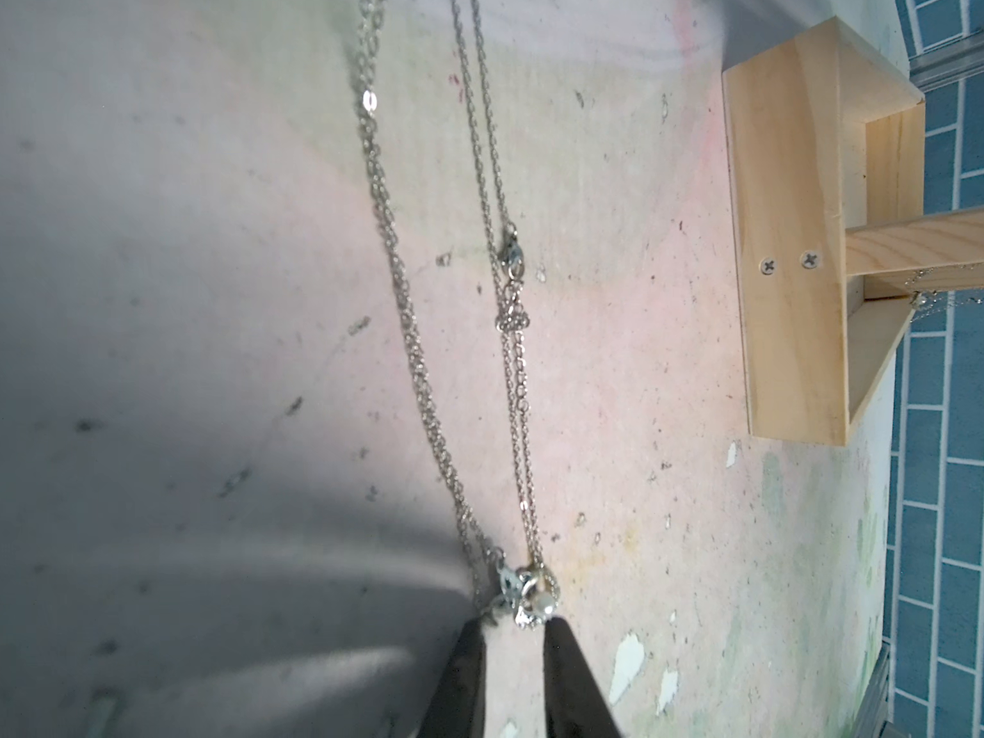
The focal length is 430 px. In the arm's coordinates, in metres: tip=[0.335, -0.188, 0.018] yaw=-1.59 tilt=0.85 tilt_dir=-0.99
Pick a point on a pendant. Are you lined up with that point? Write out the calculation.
Pendant: at (525, 591)
Going straight down, the gripper lands at: (489, 609)
Error right in the image ≈ 0.011 m
Error up in the image ≈ 0.001 m
Image right, in the arm's axes = (cos(yaw), sin(yaw)) = (cos(-1.59), sin(-1.59)) = (-0.019, -1.000)
Image up, in the arm's axes = (-sin(yaw), cos(yaw)) = (1.000, -0.019)
Move = error right × image right + error up × image up = 0.011 × (-0.019, -1.000) + 0.001 × (1.000, -0.019) = (0.001, -0.011) m
Target = tip + move = (0.335, -0.188) + (0.001, -0.011) = (0.336, -0.199) m
Distance to move = √(0.001² + (-0.011)²) = 0.011 m
Lined up (within 0.02 m)? 0.011 < 0.02, so yes
